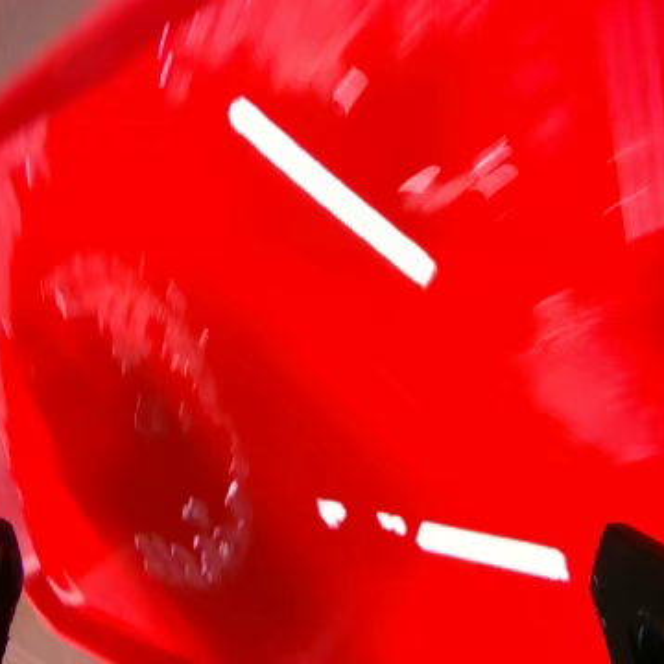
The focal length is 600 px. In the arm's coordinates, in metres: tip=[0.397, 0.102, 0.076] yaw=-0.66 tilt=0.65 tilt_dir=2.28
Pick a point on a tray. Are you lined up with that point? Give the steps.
Tray: pixel (312, 609)
Spot straight below the gripper: (497, 384)
Gap right in the image ≈ -0.063 m
Gap up in the image ≈ -0.112 m
Image right, in the arm's axes = (cos(yaw), sin(yaw)) = (cos(-0.66), sin(-0.66)) = (0.790, -0.613)
Image up, in the arm's axes = (-sin(yaw), cos(yaw)) = (0.613, 0.790)
Move = gap right × image right + gap up × image up = -0.063 × (0.790, -0.613) + (-0.112) × (0.613, 0.790) = (-0.118, -0.050) m
Goal = tip + move = (0.397, 0.102) + (-0.118, -0.050) = (0.279, 0.052) m
Distance to move = √((-0.118)² + (-0.050)²) = 0.128 m
Lined up (within 0.02 m)? 0.128 ≥ 0.02, so no
